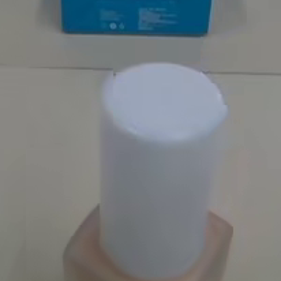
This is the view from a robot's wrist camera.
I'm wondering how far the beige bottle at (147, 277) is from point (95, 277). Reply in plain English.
I'd say 0.012 meters.

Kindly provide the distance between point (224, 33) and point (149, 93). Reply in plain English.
Close to 0.219 meters.

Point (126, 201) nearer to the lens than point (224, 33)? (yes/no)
yes

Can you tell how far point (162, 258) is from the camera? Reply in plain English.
Looks like 0.119 meters.

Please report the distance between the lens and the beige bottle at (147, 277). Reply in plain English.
0.123 meters.

